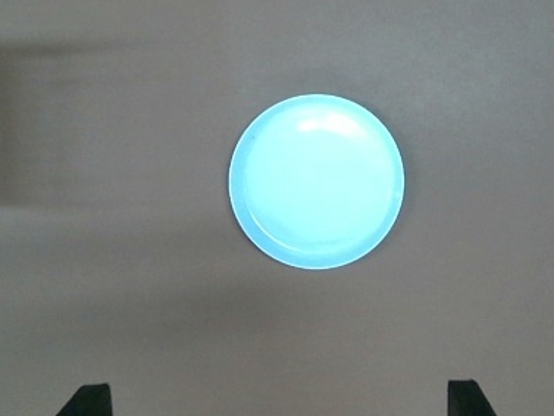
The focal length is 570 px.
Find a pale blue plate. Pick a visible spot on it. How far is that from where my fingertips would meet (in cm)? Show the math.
Where the fingertips would meet: pixel (280, 393), depth ≈ 16.4 cm
Pale blue plate: pixel (318, 181), depth ≈ 61.4 cm
Forward = object depth − fingertip depth = 61.4 − 16.4 = 45.0 cm
Right of the fingertips ≈ 1.1 cm
Down from the fingertips ≈ -6.5 cm
Distance = √(forward² + right² + down²) = √(45.0² + 1.1² + (-6.5)²) = 45.5 cm
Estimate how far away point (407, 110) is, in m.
0.608
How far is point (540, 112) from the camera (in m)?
0.608
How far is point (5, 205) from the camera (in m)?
0.613
